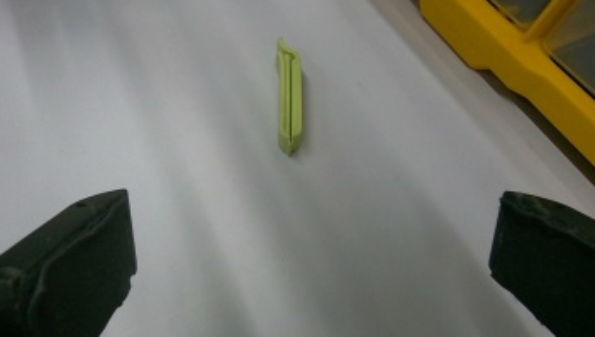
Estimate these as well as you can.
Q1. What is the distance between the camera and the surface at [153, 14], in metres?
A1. 0.212 metres

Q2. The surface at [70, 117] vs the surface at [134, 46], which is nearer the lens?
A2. the surface at [70, 117]

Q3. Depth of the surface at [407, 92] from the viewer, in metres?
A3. 0.200 metres

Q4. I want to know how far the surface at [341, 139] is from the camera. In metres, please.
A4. 0.179 metres

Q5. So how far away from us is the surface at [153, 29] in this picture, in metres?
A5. 0.205 metres

